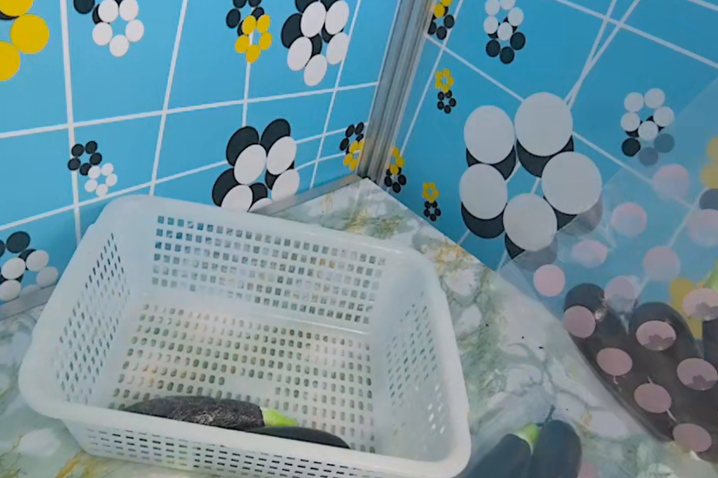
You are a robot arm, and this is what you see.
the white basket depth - 66.1 cm
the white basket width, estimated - 25.3 cm
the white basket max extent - 36.1 cm
